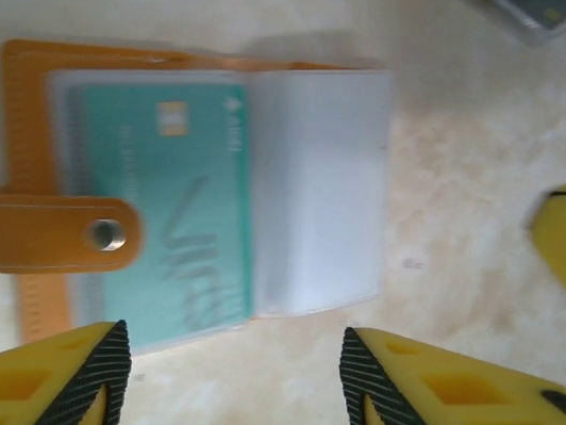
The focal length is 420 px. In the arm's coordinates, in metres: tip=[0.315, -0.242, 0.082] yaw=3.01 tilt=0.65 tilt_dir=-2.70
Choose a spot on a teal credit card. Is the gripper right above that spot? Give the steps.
Teal credit card: at (162, 147)
Going straight down, the gripper lands at: (145, 278)
Gap right in the image: about 0.006 m
Gap up in the image: about 0.043 m
Image right, in the arm's axes = (cos(yaw), sin(yaw)) = (cos(3.01), sin(3.01)) = (-0.991, 0.131)
Image up, in the arm's axes = (-sin(yaw), cos(yaw)) = (-0.131, -0.991)
Move = gap right * image right + gap up * image up = 0.006 * (-0.991, 0.131) + 0.043 * (-0.131, -0.991) = (-0.012, -0.042) m
New position = tip + move = (0.315, -0.242) + (-0.012, -0.042) = (0.303, -0.284) m
Distance to move = sqrt((-0.012)^2 + (-0.042)^2) = 0.044 m
Lined up (within 0.02 m)? 0.044 >= 0.02, so no
